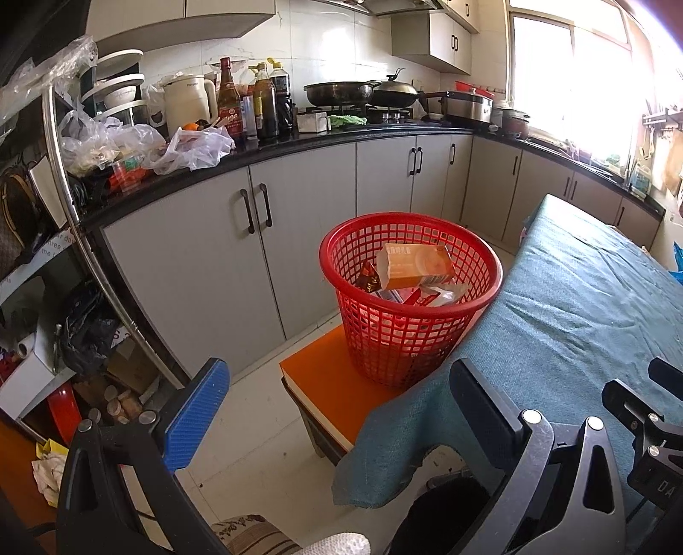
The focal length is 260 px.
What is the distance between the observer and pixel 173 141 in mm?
417

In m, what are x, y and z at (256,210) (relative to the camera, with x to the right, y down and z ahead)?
(-0.225, -0.196, 0.662)

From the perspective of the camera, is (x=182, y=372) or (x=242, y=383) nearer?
(x=182, y=372)

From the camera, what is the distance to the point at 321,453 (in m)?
0.687

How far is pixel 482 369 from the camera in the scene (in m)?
0.165

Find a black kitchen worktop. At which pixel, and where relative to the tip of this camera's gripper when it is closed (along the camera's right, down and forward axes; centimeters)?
[299, 138], offset (-11.1, -43.3, 50.8)

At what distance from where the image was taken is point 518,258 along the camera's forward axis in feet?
0.920

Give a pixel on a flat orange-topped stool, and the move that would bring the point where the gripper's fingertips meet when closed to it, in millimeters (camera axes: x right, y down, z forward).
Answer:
[325, 389], offset (-20, 112, 213)

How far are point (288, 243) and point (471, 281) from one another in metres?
0.604

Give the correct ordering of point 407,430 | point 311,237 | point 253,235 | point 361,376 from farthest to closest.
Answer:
point 311,237
point 253,235
point 361,376
point 407,430

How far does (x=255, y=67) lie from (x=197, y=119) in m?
0.236

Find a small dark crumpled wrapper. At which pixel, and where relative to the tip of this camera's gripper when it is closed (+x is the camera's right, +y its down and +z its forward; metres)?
(369, 278), offset (0.041, -0.042, 0.232)

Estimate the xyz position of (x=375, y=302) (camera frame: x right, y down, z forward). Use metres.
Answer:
(0.030, 0.015, 0.218)

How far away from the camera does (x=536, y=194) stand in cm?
124.8

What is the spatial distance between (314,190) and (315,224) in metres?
0.117

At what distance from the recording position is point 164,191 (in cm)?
45.4

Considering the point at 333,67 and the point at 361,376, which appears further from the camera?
the point at 333,67

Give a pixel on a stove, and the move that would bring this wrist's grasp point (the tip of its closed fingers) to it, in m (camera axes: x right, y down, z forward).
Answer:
(389, 114), offset (0.235, -0.839, 0.911)

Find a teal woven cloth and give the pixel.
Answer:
(576,308)

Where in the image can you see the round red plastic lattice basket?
(410, 296)

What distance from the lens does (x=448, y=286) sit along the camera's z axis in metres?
0.313

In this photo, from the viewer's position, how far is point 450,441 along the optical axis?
0.165 meters

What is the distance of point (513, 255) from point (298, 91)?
5.599 feet
